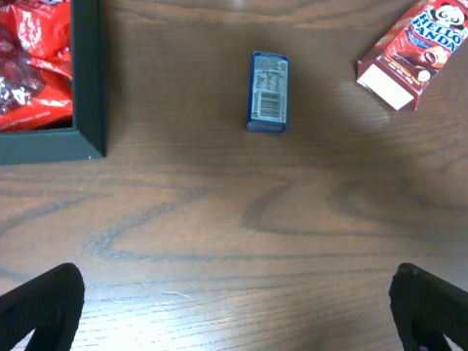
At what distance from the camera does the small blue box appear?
307 mm
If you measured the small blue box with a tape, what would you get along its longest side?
81 mm
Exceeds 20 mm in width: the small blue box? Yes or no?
yes
